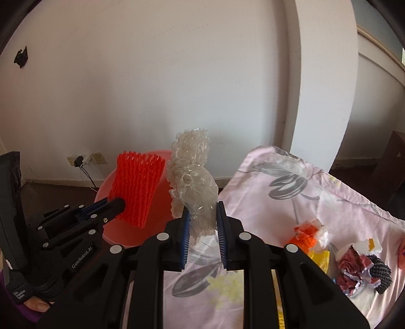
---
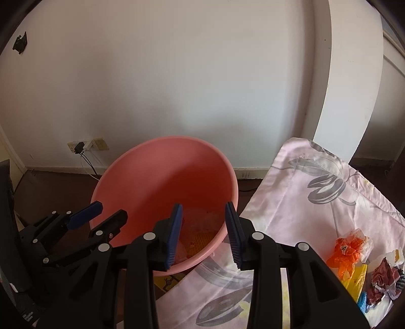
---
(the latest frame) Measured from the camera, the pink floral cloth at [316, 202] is 18.2 centimeters away.
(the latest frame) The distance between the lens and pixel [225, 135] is 64.2 centimeters.
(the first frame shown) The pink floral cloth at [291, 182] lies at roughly 25.8 centimeters from the camera.
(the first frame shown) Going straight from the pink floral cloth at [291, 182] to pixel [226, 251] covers 24.2 centimeters.
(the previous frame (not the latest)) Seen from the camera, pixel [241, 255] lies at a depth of 6.8 centimeters.
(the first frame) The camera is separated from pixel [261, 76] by 46.9 centimeters.
